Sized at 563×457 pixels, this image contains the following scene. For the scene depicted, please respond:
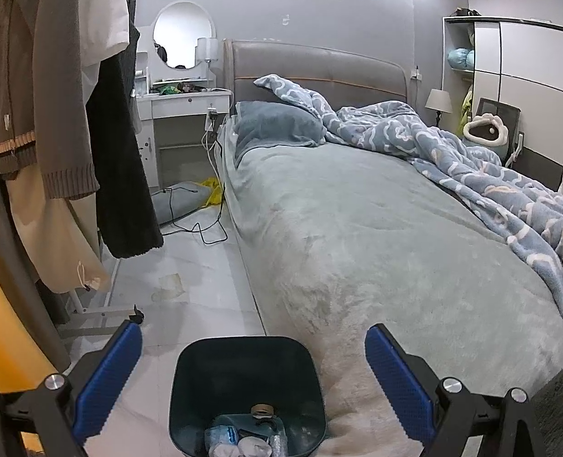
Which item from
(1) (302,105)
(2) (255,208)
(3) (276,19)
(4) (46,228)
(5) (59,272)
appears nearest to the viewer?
(4) (46,228)

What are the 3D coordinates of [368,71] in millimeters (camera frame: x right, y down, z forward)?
(710, -1229, 1878)

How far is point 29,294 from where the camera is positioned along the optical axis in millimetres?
431

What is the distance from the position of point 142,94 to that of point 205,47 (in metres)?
0.52

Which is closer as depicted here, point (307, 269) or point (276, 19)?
point (307, 269)

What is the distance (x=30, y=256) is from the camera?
0.41 m

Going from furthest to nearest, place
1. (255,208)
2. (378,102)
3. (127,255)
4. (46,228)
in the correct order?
(378,102)
(255,208)
(127,255)
(46,228)

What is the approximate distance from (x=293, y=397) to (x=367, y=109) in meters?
1.85

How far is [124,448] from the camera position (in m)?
0.42

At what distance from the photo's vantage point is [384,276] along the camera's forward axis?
0.36 m

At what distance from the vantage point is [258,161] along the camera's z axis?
96.0 cm

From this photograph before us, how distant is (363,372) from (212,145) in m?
1.61

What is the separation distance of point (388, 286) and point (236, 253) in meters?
0.90

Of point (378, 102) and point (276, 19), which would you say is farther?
point (378, 102)

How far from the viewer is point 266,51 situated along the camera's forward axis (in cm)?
164.6

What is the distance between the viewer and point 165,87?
156.3 centimetres

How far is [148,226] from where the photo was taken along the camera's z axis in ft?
2.10

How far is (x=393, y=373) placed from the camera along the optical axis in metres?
0.08

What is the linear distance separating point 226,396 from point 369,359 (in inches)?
20.87

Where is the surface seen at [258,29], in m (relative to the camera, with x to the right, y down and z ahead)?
(-0.125, -1.446, 1.647)

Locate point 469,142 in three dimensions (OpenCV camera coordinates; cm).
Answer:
(142.5, -65.5, 168.5)

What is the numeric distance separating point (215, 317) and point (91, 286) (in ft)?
1.40

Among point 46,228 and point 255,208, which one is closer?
point 46,228
